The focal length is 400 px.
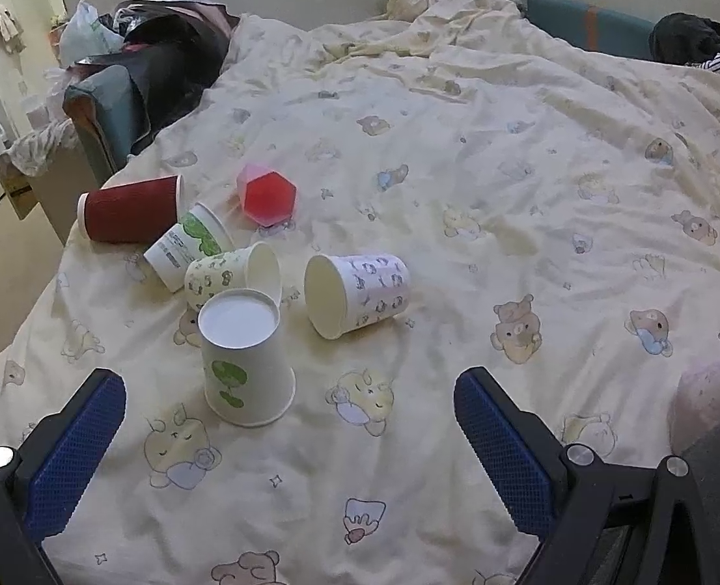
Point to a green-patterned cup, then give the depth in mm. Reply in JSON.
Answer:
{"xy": [234, 274], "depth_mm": 321}

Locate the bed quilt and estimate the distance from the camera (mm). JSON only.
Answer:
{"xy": [500, 228], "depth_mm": 424}

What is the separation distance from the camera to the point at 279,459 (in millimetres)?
251

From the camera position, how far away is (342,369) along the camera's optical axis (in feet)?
1.008

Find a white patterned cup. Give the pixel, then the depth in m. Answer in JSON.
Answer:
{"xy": [357, 293], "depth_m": 0.301}

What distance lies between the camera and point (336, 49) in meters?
1.158

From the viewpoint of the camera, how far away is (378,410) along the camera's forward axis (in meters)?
0.277

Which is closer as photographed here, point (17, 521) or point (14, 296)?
point (17, 521)

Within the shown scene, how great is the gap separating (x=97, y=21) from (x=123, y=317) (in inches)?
47.13

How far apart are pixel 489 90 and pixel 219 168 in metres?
0.562

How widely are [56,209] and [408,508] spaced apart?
1136mm

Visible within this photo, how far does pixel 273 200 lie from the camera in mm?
456

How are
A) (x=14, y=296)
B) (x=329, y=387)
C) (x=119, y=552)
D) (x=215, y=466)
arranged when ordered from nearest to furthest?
(x=119, y=552)
(x=215, y=466)
(x=329, y=387)
(x=14, y=296)

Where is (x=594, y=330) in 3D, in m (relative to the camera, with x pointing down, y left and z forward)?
(0.036, -0.206, 0.305)

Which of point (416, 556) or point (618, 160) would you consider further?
point (618, 160)

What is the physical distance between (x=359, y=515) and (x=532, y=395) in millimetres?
149

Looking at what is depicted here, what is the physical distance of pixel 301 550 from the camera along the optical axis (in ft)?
0.671

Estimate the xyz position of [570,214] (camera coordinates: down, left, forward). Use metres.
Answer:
(-0.085, -0.254, 0.424)

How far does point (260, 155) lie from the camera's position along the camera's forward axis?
0.607 meters

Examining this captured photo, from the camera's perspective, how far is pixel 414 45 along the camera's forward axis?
1100mm
